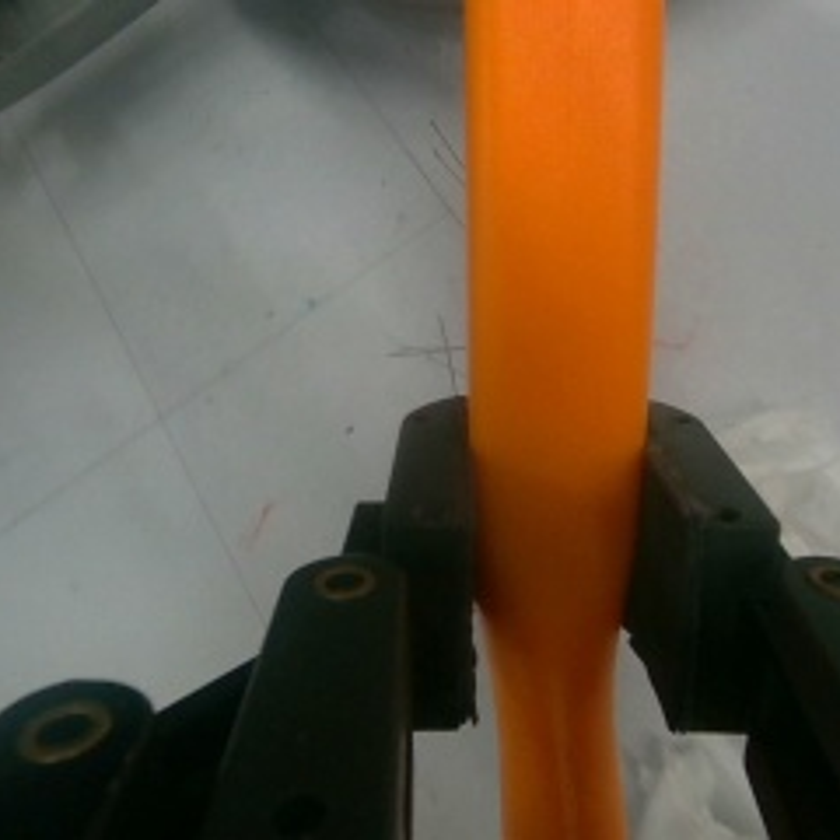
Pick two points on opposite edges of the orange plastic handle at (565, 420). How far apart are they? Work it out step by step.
Real size ~ 2.0 cm
Endpoints: (474, 420), (645, 420)
Size in the image = 645 - 474 = 171 px
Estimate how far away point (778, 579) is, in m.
0.072
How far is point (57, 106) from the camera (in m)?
0.229
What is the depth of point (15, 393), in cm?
21.0
